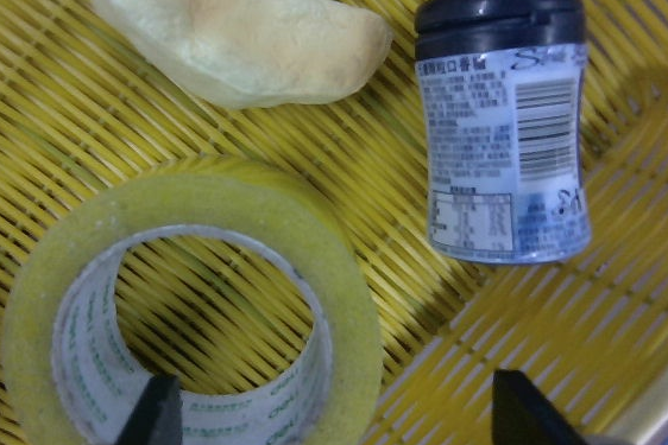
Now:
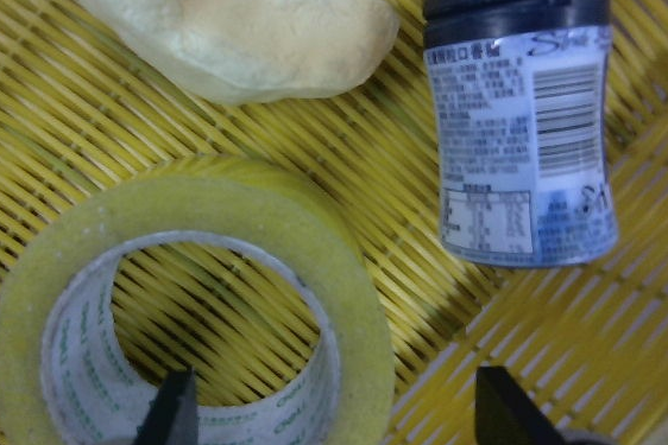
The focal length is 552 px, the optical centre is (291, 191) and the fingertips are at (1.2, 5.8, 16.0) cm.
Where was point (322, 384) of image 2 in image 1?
[315, 371]
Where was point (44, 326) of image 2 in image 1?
[56, 312]
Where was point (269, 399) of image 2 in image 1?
[263, 388]
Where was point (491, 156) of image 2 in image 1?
[476, 160]
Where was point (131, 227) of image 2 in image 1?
[140, 220]
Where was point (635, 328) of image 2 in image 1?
[605, 322]
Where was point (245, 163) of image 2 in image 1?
[245, 163]
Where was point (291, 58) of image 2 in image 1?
[292, 67]
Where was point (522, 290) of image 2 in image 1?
[503, 287]
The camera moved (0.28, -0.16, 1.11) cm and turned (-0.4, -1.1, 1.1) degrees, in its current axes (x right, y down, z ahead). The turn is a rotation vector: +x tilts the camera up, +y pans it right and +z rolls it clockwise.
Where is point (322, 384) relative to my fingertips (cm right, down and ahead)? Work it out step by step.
In image 1: (315, 371)
Lens distortion: small
Corrected for the turn = (315, 371) rotated by (0.4, 1.1, -1.1) degrees = (329, 366)
Parallax in y = 366 - 384 = -18 px
Pixels from centre = 366 - 191 = 175 px
Depth = (focal length · move down - pixels from centre · move ahead) / parallax = (552 · (-0.16) - 175 · 1.11) / (-18) = (-88.32 - 194.25) / (-18) = -282.57 / (-18) = 15.7 cm
Right of the camera = (x - centre x) · depth / focal length = (322 - 291) · 15.7 / 552 = 0.9 cm
Down from the camera = (y - centre y) · depth / focal length = (384 - 191) · 15.7 / 552 = 5.5 cm
Offset = (right, down, depth) - fingertips = (0.9, 5.5, 15.7) - (1.2, 5.8, 16.0) = (-0.3, -0.3, -0.3) cm
Between the fingers? yes
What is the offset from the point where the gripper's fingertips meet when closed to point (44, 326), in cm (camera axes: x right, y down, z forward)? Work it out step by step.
In image 1: (56, 312)
Lens distortion: small
Corrected for the turn = (56, 312) rotated by (0.4, 1.1, -1.1) degrees = (71, 311)
Parallax in x = 71 - 44 = 27 px
Pixels from centre = 71 - 291 = -220 px
Depth = (focal length · move right - pixels from centre · move ahead) / parallax = (552 · 0.28 - (-220) · 1.11) / 27 = (154.56 - (-244.2)) / 27 = 398.76 / 27 = 14.8 cm
Right of the camera = (x - centre x) · depth / focal length = (44 - 291) · 14.8 / 552 = -6.6 cm
Down from the camera = (y - centre y) · depth / focal length = (326 - 191) · 14.8 / 552 = 3.6 cm
Offset = (right, down, depth) - fingertips = (-6.6, 3.6, 14.8) - (1.2, 5.8, 16.0) = (-7.8, -2.2, -1.2) cm
Between the fingers? no
